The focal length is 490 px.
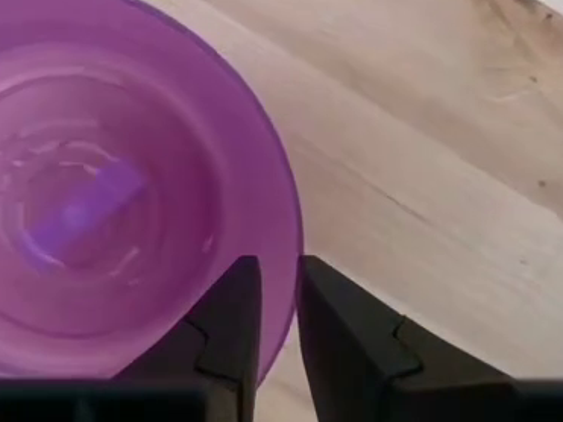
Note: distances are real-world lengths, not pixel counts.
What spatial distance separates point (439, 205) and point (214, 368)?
0.340 ft

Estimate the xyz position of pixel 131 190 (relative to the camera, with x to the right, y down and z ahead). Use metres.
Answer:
(-0.044, -0.006, 0.140)

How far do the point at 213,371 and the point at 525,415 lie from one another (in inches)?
1.32

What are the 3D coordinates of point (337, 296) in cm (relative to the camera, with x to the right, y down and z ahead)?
(0.9, 1.5, 8.6)

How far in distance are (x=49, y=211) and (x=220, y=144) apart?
2.09 inches

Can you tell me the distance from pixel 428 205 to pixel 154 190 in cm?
8.0

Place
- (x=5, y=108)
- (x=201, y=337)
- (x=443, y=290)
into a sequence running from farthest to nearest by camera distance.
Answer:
(x=443, y=290) → (x=5, y=108) → (x=201, y=337)

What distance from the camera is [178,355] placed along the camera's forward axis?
0.063 m

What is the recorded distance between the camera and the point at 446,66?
14.0 cm

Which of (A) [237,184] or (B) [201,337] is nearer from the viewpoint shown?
(B) [201,337]

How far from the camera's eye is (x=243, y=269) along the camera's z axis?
0.098 metres

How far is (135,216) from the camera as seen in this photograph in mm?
141

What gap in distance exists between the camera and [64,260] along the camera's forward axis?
0.453 feet

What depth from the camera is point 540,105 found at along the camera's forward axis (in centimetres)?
14.0

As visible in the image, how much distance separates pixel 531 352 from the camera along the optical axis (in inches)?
6.04

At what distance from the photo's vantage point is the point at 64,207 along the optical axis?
13.7cm

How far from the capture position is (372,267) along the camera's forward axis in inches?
5.96

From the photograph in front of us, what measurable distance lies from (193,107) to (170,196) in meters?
0.027

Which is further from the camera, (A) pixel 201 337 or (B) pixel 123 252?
(B) pixel 123 252

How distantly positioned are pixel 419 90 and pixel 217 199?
0.213 ft

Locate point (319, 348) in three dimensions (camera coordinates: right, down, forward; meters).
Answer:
(0.007, 0.025, 0.093)

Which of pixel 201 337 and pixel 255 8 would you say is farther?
pixel 255 8

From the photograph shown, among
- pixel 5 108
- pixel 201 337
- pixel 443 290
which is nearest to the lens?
pixel 201 337
